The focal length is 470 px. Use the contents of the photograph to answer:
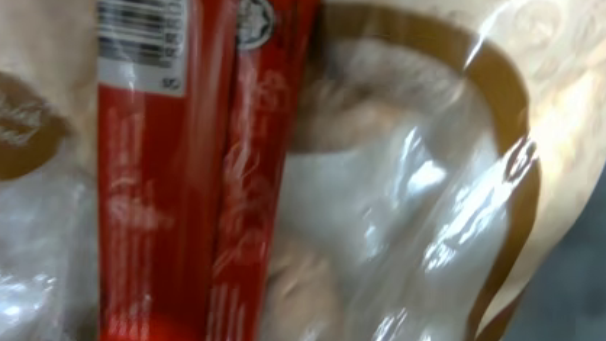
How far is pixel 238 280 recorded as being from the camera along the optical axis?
0.254 feet

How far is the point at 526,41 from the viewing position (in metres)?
0.077

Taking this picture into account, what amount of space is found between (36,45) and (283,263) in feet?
0.200

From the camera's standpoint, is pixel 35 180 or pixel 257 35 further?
pixel 35 180

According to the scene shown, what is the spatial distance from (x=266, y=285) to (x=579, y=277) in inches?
2.80

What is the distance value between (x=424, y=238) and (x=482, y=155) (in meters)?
0.019

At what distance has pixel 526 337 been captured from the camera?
0.345 feet

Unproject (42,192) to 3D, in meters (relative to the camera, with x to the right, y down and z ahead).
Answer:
(-0.051, 0.005, 0.098)

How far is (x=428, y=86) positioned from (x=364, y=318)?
0.146 feet

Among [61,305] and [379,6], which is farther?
[61,305]

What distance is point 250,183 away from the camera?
0.074 m

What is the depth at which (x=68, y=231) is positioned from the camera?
0.098 metres

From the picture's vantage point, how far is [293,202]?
83mm

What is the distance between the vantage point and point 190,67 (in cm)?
6.9

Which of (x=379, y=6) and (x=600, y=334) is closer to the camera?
(x=379, y=6)

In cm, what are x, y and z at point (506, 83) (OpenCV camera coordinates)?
(3.5, -1.5, 7.9)

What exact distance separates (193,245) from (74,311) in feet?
0.137

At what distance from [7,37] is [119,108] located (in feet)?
0.131

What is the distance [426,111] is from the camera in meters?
0.082

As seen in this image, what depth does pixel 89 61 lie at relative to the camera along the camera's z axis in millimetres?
89

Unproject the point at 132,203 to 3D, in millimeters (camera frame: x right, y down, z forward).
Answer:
(-26, 5, 76)
